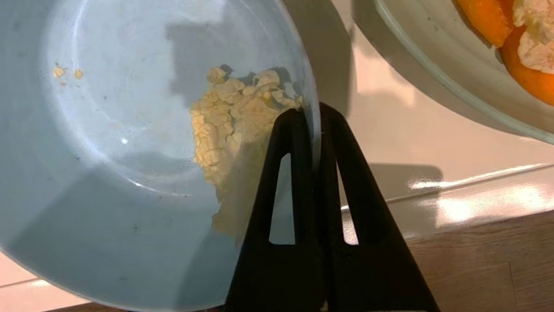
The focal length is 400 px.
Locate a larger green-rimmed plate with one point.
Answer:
(437, 33)

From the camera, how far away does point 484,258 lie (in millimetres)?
617

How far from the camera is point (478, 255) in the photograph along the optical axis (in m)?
0.616

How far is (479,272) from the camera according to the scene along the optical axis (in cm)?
62.6

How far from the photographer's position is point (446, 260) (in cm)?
62.5
